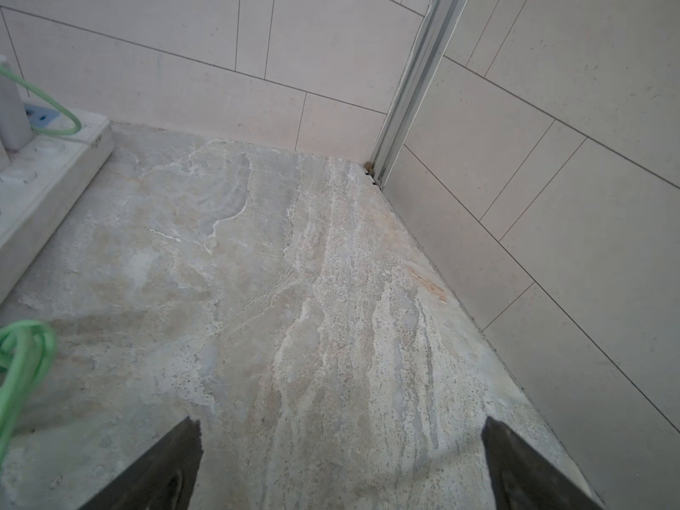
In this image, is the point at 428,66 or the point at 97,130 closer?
the point at 97,130

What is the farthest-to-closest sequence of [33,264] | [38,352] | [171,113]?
[171,113], [33,264], [38,352]

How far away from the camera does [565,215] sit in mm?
291

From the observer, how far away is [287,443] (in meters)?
0.16

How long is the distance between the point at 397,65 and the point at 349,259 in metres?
0.32

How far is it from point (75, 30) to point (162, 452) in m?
0.43

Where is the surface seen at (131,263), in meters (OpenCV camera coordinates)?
(-0.158, 0.006, 0.217)

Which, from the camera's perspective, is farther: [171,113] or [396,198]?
[396,198]

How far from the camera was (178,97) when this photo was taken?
1.255 feet

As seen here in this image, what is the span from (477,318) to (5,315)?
43.5 centimetres

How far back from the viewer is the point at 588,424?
266 mm

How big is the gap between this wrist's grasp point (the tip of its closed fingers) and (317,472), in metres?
0.09

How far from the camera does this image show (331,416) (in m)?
0.18

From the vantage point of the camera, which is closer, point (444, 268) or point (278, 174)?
point (278, 174)

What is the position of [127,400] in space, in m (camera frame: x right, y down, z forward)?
(-0.118, 0.076, 0.153)

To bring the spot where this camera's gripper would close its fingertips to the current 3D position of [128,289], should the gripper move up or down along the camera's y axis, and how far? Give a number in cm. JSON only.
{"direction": "up", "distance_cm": 3.3}

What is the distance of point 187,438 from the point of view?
0.270 ft

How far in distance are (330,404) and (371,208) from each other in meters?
0.27

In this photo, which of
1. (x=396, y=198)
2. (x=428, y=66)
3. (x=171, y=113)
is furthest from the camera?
(x=396, y=198)

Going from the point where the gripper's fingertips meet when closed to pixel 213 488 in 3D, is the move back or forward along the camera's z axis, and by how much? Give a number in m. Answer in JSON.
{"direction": "forward", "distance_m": 0.047}

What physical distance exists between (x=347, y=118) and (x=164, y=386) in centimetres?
43.4

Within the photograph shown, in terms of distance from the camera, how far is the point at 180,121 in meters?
0.40

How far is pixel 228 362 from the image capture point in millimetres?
187

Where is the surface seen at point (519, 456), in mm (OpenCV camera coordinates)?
(46, 48, 70)

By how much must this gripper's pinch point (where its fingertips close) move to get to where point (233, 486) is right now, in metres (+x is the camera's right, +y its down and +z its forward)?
(-0.054, 0.056, 0.051)

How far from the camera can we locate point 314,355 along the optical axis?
0.690ft

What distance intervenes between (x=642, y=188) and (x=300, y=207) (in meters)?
0.32
